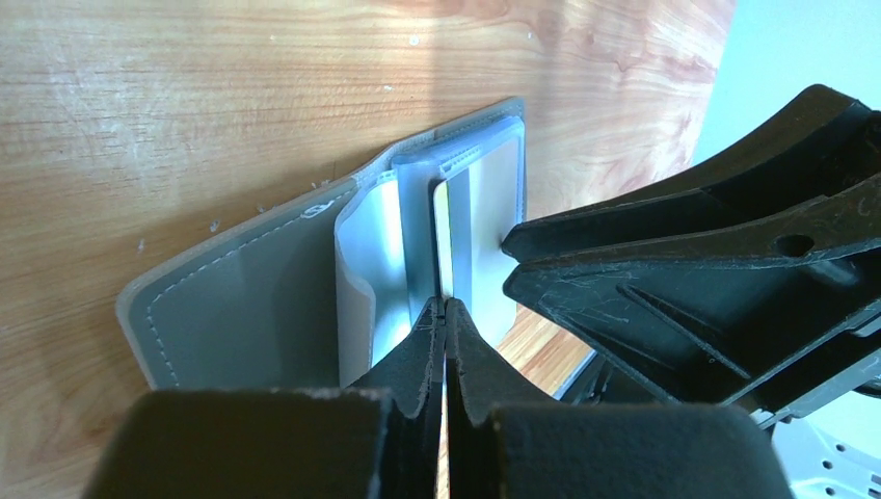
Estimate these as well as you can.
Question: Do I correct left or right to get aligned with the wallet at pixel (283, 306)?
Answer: left

